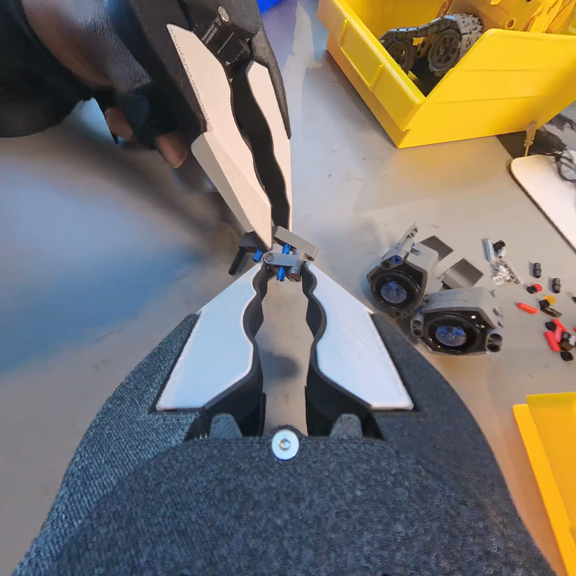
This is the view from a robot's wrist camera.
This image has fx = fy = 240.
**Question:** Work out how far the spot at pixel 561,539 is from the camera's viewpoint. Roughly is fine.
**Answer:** 14 cm

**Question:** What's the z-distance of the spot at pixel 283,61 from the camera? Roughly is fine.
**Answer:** 29 cm

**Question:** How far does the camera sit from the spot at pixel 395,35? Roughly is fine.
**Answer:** 27 cm

